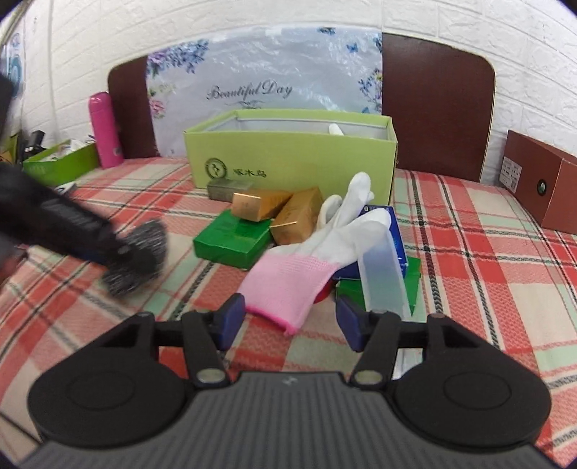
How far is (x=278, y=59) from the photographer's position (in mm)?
393

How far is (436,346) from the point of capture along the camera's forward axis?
0.067 metres

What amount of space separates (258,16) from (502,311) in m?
0.566

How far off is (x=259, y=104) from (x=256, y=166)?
19.2 centimetres

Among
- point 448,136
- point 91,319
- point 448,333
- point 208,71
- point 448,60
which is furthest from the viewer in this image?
point 208,71

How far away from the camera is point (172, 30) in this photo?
40.8 centimetres

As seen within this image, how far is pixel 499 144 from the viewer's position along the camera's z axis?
373mm

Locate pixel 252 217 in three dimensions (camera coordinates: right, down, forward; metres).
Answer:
(-0.035, -0.016, 0.249)

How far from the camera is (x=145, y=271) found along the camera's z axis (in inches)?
6.15

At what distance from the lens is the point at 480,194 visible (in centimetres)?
34.1

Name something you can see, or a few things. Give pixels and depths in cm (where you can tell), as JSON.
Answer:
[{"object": "pink cuff", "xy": [287, 285], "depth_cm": 17.9}, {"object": "frosted clear plastic case", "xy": [382, 278]}, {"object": "blue carton", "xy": [393, 231]}, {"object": "flat green box", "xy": [231, 242], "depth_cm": 23.8}, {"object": "reddish-brown cardboard box", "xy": [541, 188]}]

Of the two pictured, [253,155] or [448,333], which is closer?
[448,333]

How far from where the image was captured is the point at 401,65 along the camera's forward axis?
34.8 centimetres

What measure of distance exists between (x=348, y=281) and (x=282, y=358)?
0.072m

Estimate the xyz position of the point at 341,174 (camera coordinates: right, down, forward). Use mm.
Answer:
(59, -69, 300)

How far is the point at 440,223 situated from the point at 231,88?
0.418m

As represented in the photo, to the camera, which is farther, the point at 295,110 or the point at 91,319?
the point at 295,110

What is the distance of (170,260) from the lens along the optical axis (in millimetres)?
244
